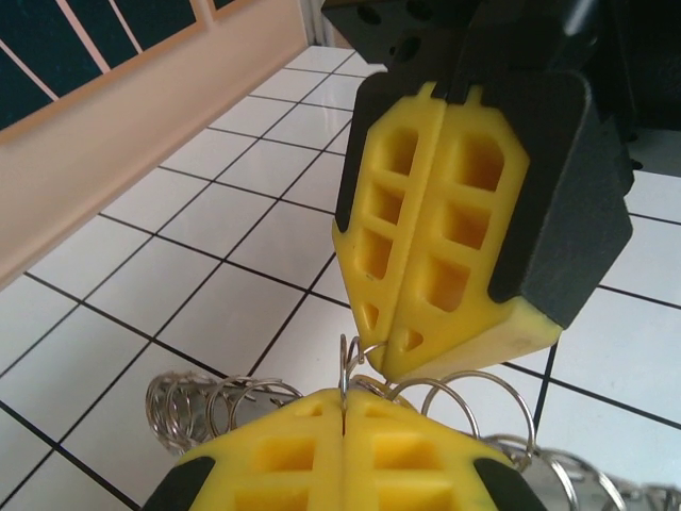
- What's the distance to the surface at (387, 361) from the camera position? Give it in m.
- 0.096 m
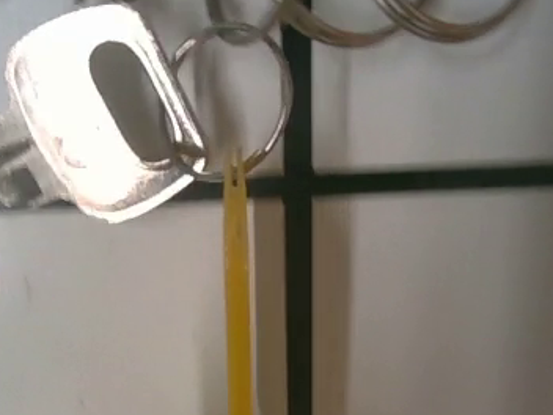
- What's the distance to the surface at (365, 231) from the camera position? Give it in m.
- 0.090 m
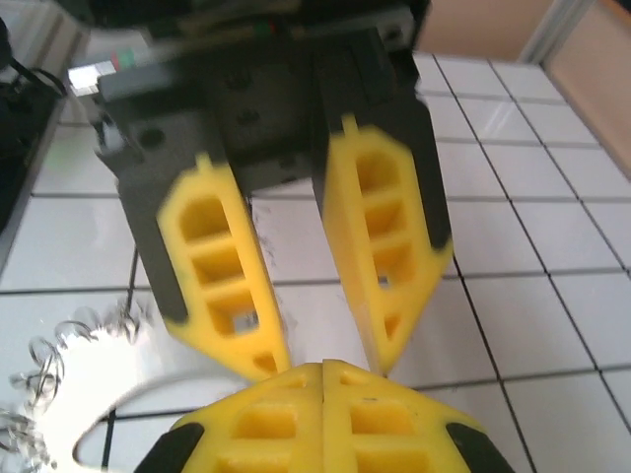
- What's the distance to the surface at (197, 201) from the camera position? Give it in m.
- 0.092 m
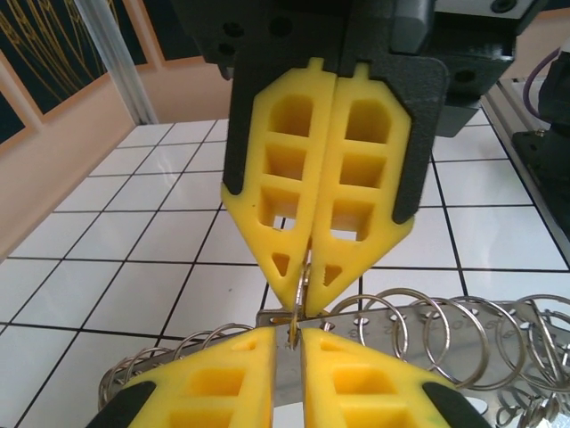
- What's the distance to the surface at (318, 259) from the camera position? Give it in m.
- 0.096 m
